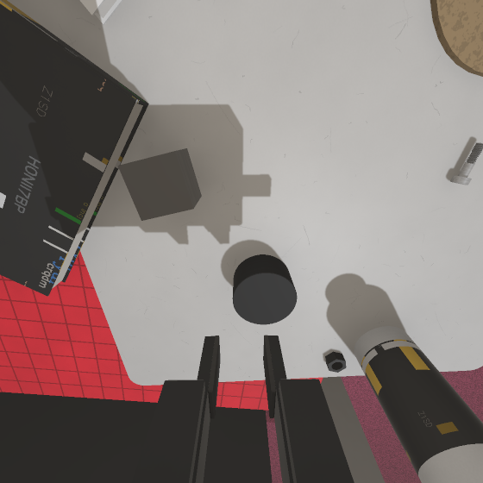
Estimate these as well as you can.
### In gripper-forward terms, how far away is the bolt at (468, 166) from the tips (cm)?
6.1 centimeters.

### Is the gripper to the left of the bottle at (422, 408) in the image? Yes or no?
Yes.

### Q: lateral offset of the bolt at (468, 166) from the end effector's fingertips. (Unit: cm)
14.1 centimeters right.

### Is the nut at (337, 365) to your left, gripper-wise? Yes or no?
No.

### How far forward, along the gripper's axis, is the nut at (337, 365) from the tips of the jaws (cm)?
7.1 centimeters.

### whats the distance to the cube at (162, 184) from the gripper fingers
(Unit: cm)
9.5 centimeters.

